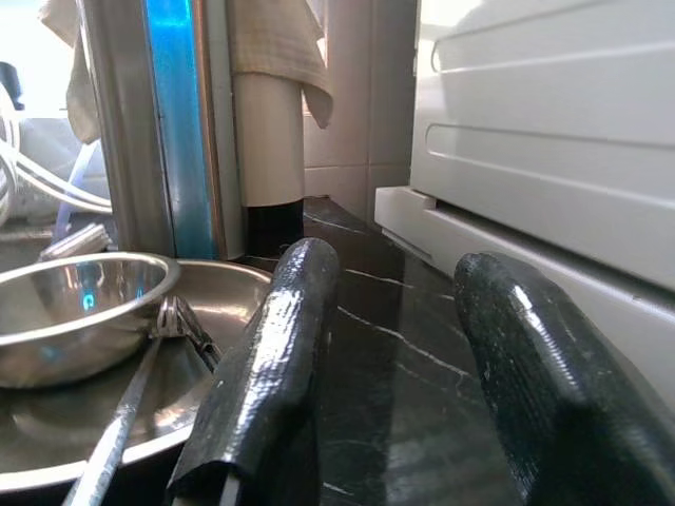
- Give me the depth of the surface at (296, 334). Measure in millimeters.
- The surface at (296, 334) sits about 64 mm away.
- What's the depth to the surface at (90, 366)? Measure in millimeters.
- 216 mm or so.
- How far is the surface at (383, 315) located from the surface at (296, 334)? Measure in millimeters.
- I get 247 mm.
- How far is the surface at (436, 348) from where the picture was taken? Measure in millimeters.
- It's roughly 264 mm from the lens.
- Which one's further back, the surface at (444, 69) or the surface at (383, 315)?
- That's the surface at (444, 69).
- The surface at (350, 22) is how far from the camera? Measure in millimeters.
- I'd estimate 612 mm.
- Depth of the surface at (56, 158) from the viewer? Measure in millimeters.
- The depth is 525 mm.
